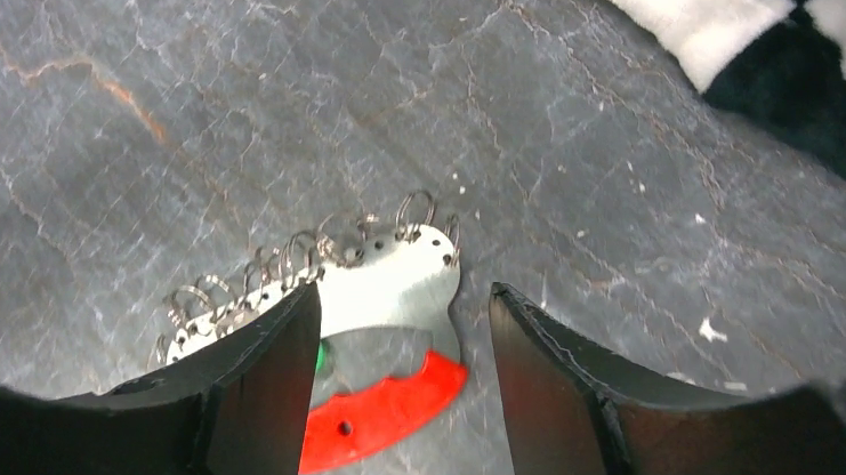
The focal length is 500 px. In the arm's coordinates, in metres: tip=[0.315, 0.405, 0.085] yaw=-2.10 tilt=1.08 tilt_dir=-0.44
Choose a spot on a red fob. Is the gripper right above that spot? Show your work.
Red fob: at (385, 411)
Where the gripper would land: (433, 304)
Error right in the picture ≈ -0.022 m
Error up in the picture ≈ -0.046 m
Picture right, in the arm's axes = (cos(yaw), sin(yaw)) = (cos(-2.10), sin(-2.10)) = (-0.505, -0.863)
Picture up, in the arm's axes = (-sin(yaw), cos(yaw)) = (0.863, -0.505)
Move = error right × picture right + error up × picture up = -0.022 × (-0.505, -0.863) + (-0.046) × (0.863, -0.505) = (-0.029, 0.042) m
Goal = tip + move = (0.315, 0.405) + (-0.029, 0.042) = (0.286, 0.447) m
Length of the move = √((-0.029)² + 0.042²) = 0.051 m
Lined up (within 0.02 m)? 0.051 ≥ 0.02, so no
